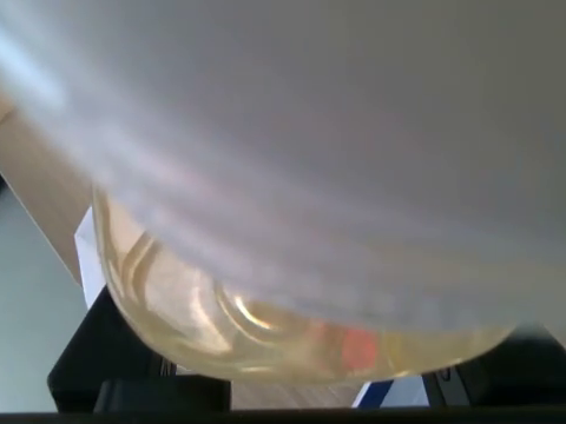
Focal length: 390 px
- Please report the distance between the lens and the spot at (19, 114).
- Estimated at 56.7 centimeters.
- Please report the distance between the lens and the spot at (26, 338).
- Estimated at 126.5 centimeters.
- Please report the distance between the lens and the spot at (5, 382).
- Estimated at 120.1 centimeters.
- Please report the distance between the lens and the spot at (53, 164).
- Estimated at 49.5 centimeters.
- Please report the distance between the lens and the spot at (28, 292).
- Estimated at 135.0 centimeters.
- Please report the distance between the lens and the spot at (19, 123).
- Estimated at 56.2 centimeters.
